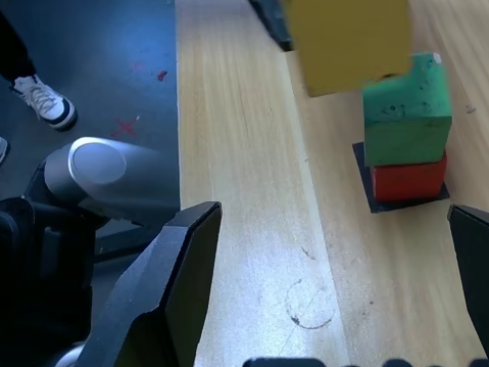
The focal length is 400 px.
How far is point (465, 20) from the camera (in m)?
0.308
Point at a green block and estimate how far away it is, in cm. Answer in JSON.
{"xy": [408, 118], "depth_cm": 17.8}
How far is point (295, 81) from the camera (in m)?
0.306
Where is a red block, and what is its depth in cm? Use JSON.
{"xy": [409, 181], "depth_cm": 22.3}
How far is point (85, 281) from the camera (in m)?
0.409
